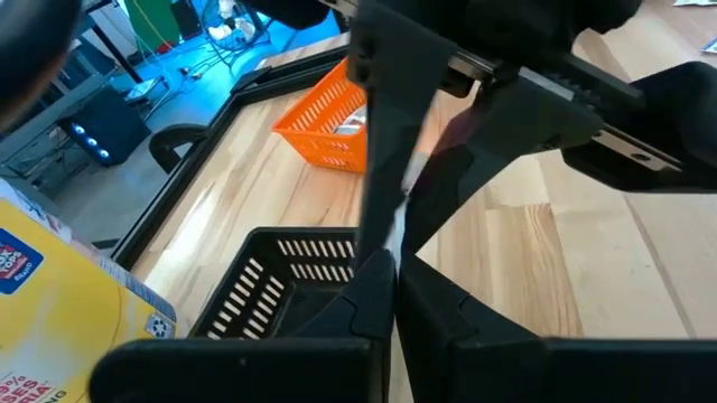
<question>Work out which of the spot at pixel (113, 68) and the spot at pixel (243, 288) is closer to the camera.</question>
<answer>the spot at pixel (243, 288)</answer>
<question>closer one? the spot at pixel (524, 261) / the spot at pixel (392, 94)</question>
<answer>the spot at pixel (392, 94)</answer>
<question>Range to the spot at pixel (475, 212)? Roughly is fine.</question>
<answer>278 millimeters</answer>
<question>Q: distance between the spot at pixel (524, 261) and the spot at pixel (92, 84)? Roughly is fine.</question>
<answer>3876 millimeters</answer>
